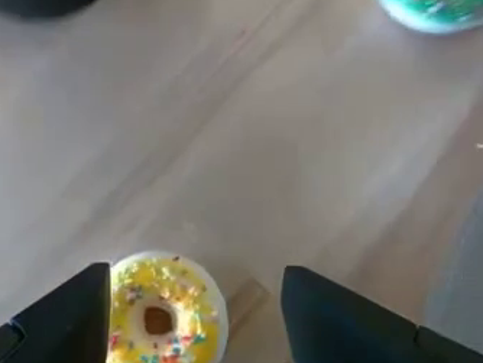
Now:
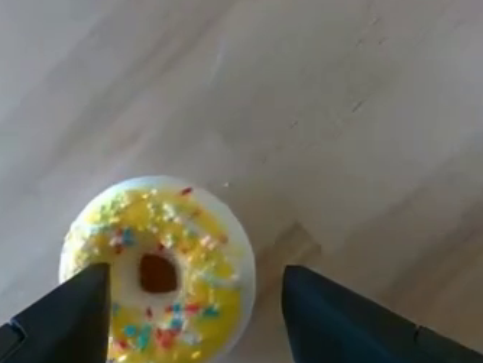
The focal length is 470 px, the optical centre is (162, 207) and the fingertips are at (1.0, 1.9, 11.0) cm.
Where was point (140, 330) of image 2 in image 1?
[150, 358]
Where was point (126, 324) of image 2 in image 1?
[140, 354]
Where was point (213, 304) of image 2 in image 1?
[201, 333]
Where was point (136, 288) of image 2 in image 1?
[144, 331]
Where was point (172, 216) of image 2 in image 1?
[168, 275]
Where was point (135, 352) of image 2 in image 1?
out of view
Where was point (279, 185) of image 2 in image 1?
[236, 254]
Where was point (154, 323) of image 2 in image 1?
[159, 352]
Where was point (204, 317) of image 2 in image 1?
[195, 343]
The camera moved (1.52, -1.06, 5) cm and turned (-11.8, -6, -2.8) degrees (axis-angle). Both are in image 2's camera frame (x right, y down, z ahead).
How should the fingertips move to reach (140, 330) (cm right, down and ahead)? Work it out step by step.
Match in image 1: (150, 358)
Lens distortion: small
Without the rotation = (150, 358) rotated by (11.8, 6, 2.8) degrees = (194, 257)
Disparity in y = 257 - 330 = -73 px
Pixels from centre = 257 - 207 = 50 px
Depth = (focal length × move down - pixels from centre × move ahead) / disparity = (470 × (-1.06) - 50 × 5) / (-73) = (-498.2 - 250) / (-73) = -748.2 / (-73) = 10.2 cm
Right of the camera = (x - centre x) × depth / focal length = (140 - 162) × 10.2 / 470 = -0.5 cm
Down from the camera = (y - centre y) × depth / focal length = (330 - 207) × 10.2 / 470 = 2.7 cm
From the fingertips = (right, down, depth) - fingertips = (-0.5, 2.7, 10.2) - (1.0, 1.9, 11.0) = (-1.5, 0.8, -0.8) cm
Would closing now pinch that exact spot? yes
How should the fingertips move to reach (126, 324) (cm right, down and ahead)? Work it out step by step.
Match in image 1: (140, 354)
Lens distortion: small
Without the rotation = (140, 354) rotated by (11.8, 6, 2.8) degrees = (185, 253)
Disparity in y = 253 - 324 = -71 px
Pixels from centre = 253 - 207 = 46 px
Depth = (focal length × move down - pixels from centre × move ahead) / disparity = (470 × (-1.06) - 46 × 5) / (-71) = (-498.2 - 230) / (-71) = -728.2 / (-71) = 10.3 cm
Right of the camera = (x - centre x) × depth / focal length = (126 - 162) × 10.3 / 470 = -0.8 cm
Down from the camera = (y - centre y) × depth / focal length = (324 - 207) × 10.3 / 470 = 2.6 cm
From the fingertips = (right, down, depth) - fingertips = (-0.8, 2.6, 10.3) - (1.0, 1.9, 11.0) = (-1.8, 0.7, -0.7) cm
Would closing now pinch that exact spot? yes
